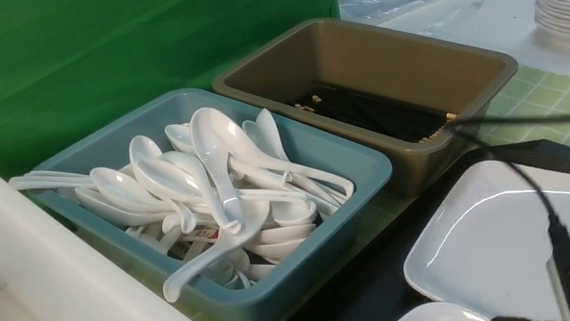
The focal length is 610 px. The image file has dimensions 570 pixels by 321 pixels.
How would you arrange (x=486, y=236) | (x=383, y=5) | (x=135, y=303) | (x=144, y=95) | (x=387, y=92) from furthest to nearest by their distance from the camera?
(x=383, y=5), (x=387, y=92), (x=144, y=95), (x=486, y=236), (x=135, y=303)

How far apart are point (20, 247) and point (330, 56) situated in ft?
1.72

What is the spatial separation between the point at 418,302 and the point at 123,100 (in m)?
0.40

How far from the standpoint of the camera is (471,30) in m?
1.00

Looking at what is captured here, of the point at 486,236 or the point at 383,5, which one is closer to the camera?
the point at 486,236

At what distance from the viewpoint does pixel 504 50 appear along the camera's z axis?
3.048 ft

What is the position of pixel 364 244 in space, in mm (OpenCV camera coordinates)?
(80, 85, 607)

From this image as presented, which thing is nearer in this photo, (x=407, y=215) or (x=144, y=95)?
(x=407, y=215)

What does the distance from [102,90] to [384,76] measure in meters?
0.37

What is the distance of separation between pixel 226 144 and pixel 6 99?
0.718ft

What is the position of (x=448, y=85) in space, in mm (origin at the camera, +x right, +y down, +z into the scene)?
(207, -95, 774)

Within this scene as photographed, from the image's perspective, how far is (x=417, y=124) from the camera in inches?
30.26

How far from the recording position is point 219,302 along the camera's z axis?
455 mm

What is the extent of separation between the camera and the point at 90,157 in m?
0.65

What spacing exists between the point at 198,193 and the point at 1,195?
16.2 cm

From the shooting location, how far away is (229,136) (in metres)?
0.60

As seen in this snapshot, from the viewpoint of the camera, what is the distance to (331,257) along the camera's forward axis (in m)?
0.56

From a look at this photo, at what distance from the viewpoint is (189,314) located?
0.55m

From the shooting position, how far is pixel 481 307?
523mm

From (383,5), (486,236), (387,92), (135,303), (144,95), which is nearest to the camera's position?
(135,303)

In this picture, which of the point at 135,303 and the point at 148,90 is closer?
the point at 135,303

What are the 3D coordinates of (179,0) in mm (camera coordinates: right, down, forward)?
(-121, -183, 722)

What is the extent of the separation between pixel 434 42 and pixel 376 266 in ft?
1.10
